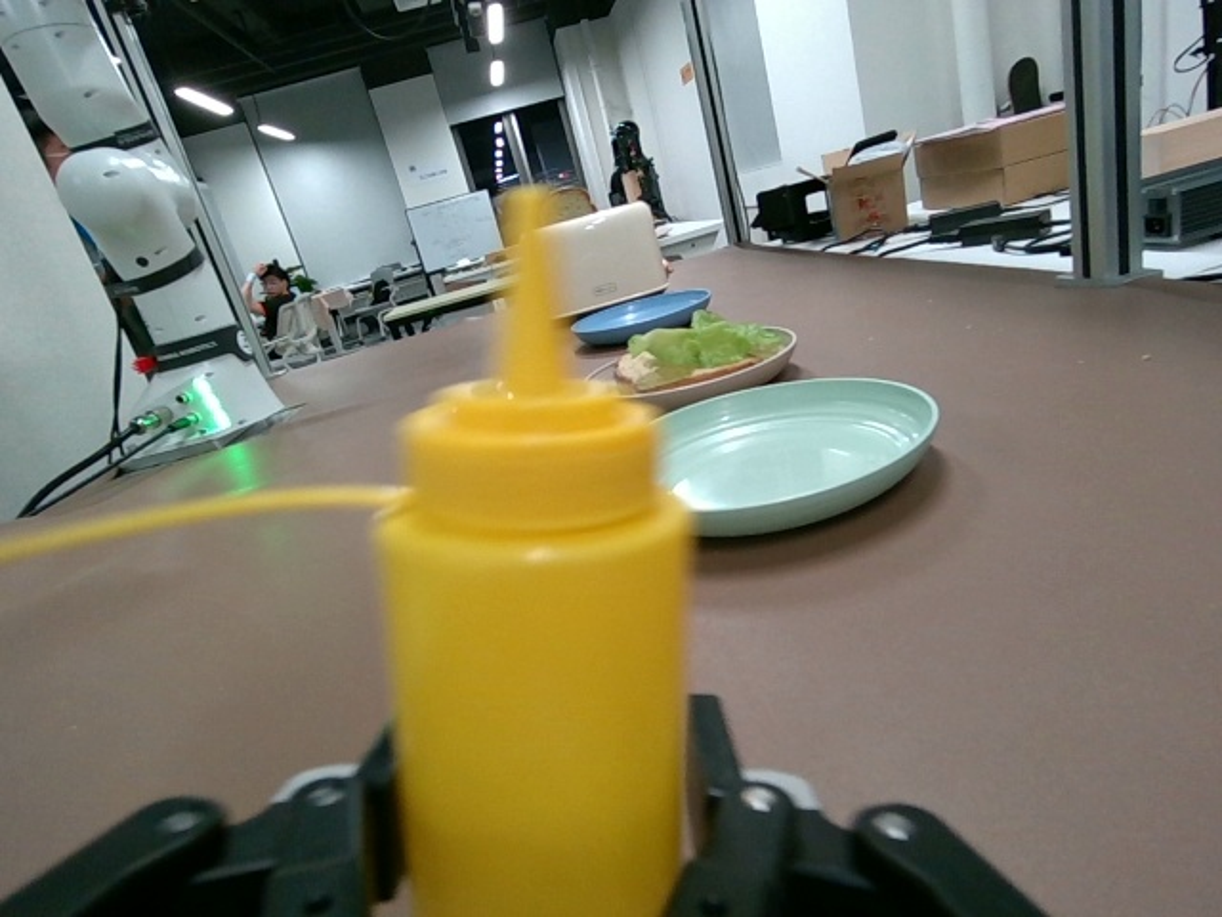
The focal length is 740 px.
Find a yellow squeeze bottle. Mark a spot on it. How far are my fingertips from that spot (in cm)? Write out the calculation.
Where the fingertips would meet: pixel (567, 731), depth ~ 16.4 cm
Yellow squeeze bottle: pixel (537, 549), depth ~ 9.9 cm
Forward = object depth - fingertip depth = 9.9 - 16.4 = -6.5 cm
Right of the fingertips ~ 0.0 cm
Down from the fingertips ~ -4.8 cm
Distance = sqrt(forward**2 + right**2 + down**2) = sqrt((-6.5)**2 + 0.0**2 + (-4.8)**2) = 8.1 cm
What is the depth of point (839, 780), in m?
0.217
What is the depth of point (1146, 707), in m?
0.213
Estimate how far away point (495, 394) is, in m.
0.106
